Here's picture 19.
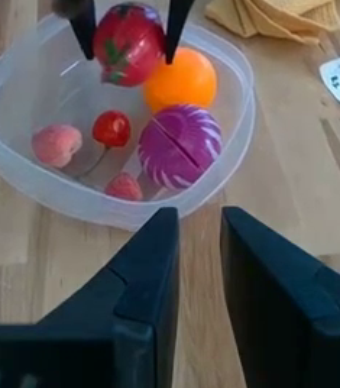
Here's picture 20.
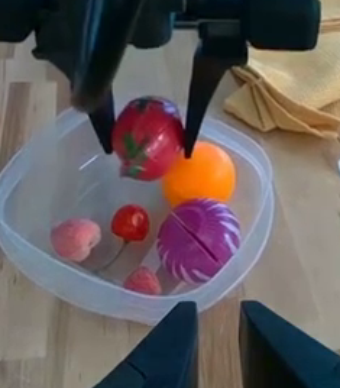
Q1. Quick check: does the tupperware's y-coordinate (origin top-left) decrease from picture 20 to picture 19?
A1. yes

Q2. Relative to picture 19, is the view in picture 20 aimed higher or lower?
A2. higher

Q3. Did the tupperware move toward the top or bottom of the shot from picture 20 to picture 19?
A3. top

